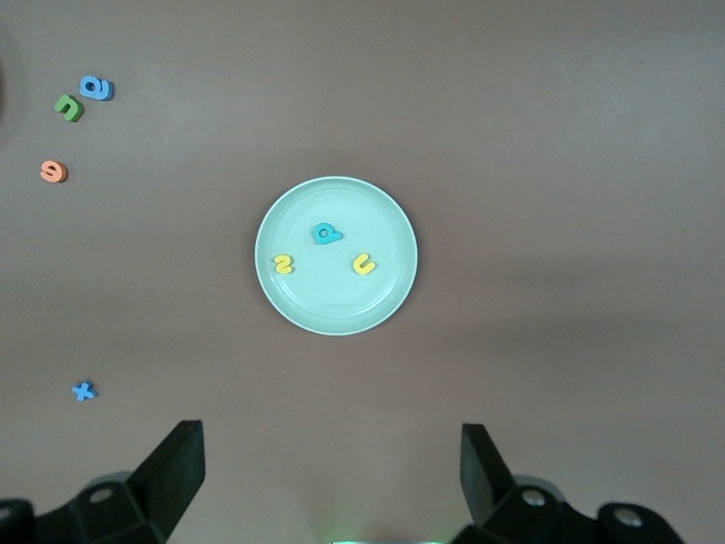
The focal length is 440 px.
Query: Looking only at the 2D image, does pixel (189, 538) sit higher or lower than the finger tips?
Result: Lower
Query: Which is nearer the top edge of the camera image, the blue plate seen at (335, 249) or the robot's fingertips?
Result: The blue plate seen at (335, 249)
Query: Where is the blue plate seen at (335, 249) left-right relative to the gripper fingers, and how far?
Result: Left: 2.3 centimeters
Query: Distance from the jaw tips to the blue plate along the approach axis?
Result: Approx. 40.0 centimeters
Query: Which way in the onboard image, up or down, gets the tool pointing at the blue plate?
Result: Up
